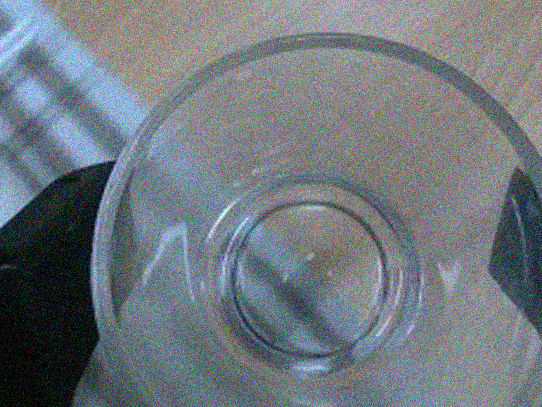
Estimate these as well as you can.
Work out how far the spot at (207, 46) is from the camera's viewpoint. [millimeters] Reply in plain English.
Relative to the camera, the spot at (207, 46) sits at a depth of 229 mm.
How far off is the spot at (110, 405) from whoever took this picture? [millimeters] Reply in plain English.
Seen from the camera, the spot at (110, 405) lies at a depth of 200 mm.
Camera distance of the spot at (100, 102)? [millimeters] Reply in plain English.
Measured from the camera, the spot at (100, 102) is 226 mm away.
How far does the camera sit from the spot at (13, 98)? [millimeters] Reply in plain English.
The spot at (13, 98) appears at a camera distance of 230 mm.
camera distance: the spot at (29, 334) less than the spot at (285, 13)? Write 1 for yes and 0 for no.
1
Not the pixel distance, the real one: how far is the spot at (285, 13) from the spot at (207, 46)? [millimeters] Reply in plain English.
The Euclidean distance from the spot at (285, 13) to the spot at (207, 46) measures 38 mm.
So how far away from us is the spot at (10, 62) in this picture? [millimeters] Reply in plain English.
From the lens, the spot at (10, 62) is about 234 mm away.
